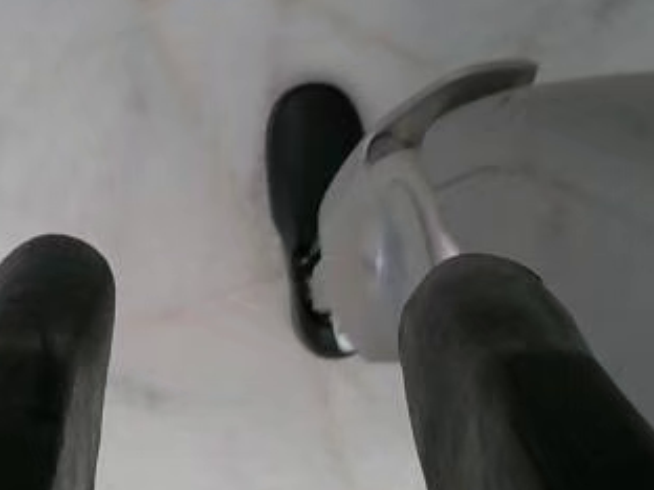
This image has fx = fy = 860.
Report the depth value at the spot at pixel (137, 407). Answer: around 64.1 cm
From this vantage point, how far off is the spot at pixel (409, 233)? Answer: around 25.5 cm
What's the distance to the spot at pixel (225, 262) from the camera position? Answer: around 62.8 cm
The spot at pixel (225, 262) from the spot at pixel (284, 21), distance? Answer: around 17.5 cm
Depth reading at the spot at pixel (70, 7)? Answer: around 58.1 cm
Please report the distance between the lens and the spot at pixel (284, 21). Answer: around 60.1 cm
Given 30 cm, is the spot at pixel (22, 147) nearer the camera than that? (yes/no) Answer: no
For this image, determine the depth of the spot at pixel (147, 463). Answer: around 64.9 cm
